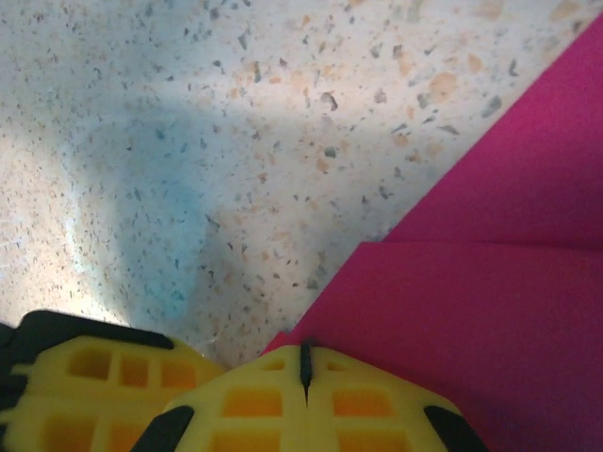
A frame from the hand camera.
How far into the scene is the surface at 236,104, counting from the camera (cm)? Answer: Around 9.3cm.
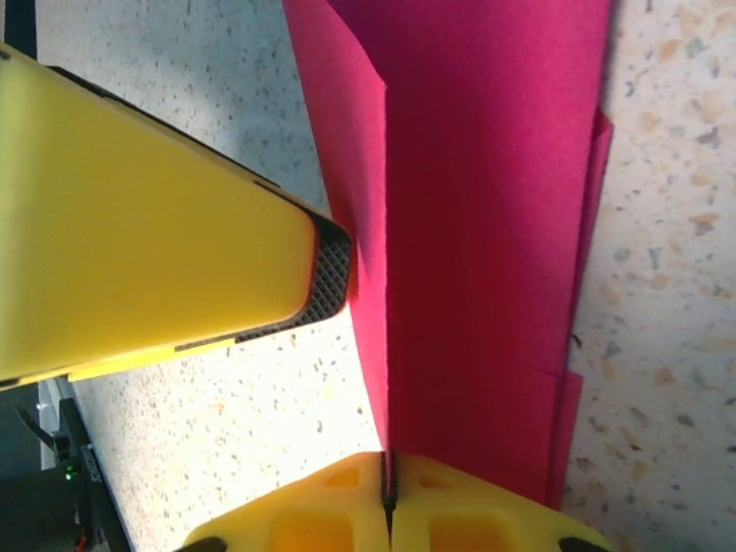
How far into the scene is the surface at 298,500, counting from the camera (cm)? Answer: Around 7.2cm.
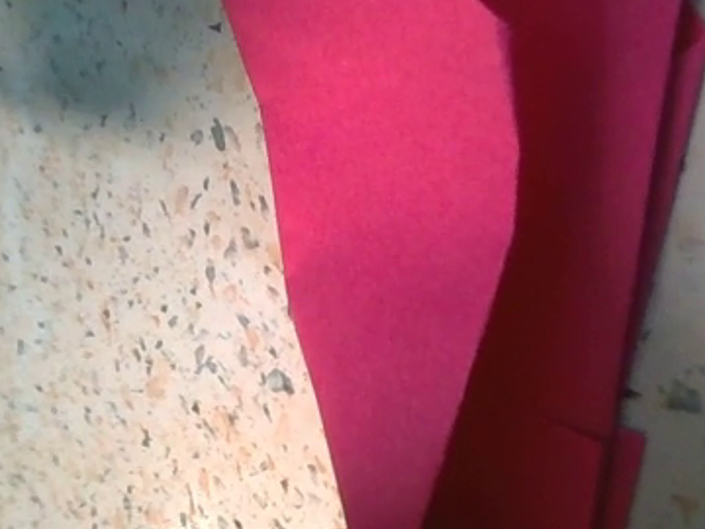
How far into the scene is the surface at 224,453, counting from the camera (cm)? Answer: Around 12.5cm.
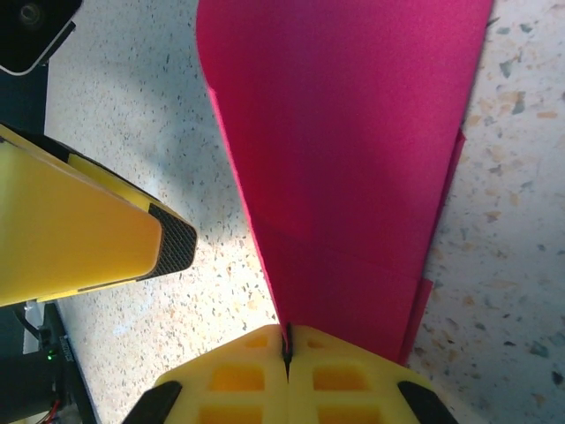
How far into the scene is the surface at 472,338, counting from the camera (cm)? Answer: Around 8.0cm.
